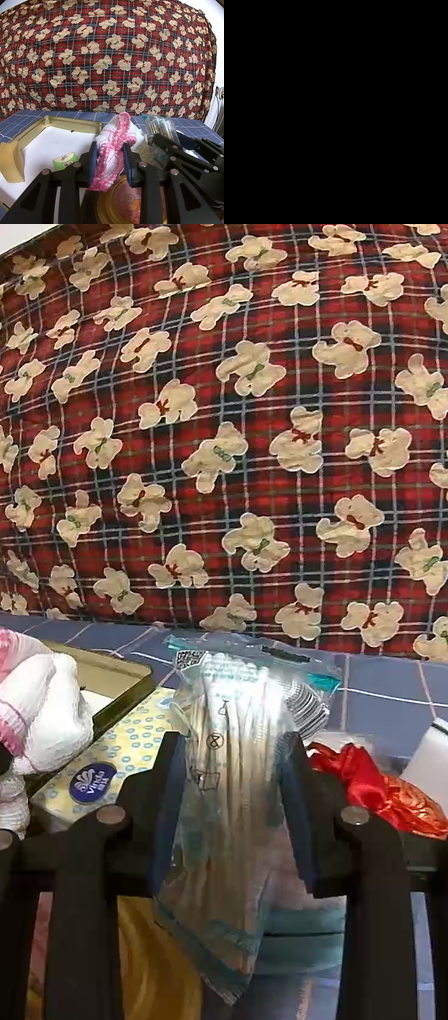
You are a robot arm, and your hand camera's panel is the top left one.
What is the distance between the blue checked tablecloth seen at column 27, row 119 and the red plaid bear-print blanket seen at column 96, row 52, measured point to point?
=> I'd say 41 cm.
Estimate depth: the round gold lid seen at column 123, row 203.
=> Depth: 9 cm.
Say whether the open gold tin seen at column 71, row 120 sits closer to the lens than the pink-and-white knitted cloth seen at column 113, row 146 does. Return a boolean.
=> false
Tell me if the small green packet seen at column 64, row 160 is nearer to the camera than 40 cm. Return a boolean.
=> true
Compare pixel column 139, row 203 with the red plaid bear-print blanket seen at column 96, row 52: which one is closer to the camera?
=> pixel column 139, row 203
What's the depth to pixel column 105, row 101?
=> 47 cm.
